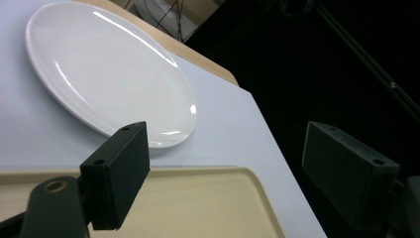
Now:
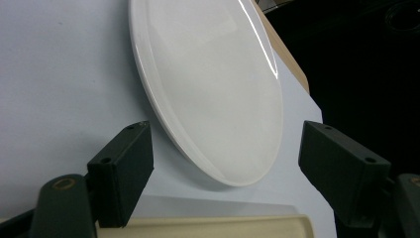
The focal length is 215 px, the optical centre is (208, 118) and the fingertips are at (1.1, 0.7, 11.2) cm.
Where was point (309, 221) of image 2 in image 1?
[251, 172]
